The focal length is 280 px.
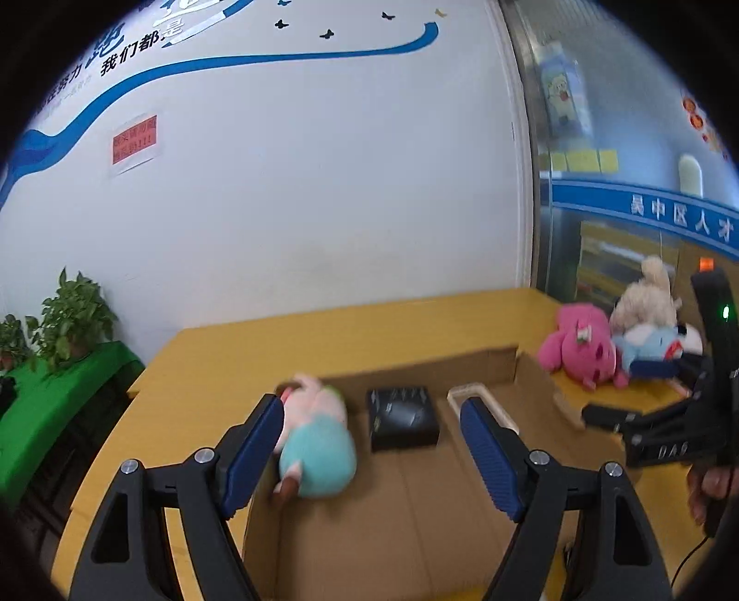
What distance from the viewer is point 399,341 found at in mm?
706

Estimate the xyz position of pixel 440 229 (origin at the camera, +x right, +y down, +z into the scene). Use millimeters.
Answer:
(231, -300, 891)

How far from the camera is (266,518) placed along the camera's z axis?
0.808 ft

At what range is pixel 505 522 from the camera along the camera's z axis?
0.251 m

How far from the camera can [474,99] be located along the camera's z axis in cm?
71.1

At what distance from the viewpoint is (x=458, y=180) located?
831 millimetres

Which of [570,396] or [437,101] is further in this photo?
[437,101]

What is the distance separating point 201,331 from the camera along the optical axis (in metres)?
0.856

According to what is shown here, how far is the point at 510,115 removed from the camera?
743 millimetres

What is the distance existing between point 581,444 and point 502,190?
870 millimetres

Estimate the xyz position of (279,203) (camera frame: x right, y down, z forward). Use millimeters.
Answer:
(-279, -356, 785)

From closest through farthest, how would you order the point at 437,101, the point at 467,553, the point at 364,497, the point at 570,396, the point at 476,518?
1. the point at 467,553
2. the point at 476,518
3. the point at 364,497
4. the point at 570,396
5. the point at 437,101

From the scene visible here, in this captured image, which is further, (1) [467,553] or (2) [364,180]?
(2) [364,180]

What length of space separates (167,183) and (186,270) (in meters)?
0.314

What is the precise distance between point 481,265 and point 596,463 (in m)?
0.813

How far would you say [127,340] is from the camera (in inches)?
33.91

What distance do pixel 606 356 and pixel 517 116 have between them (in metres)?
0.884
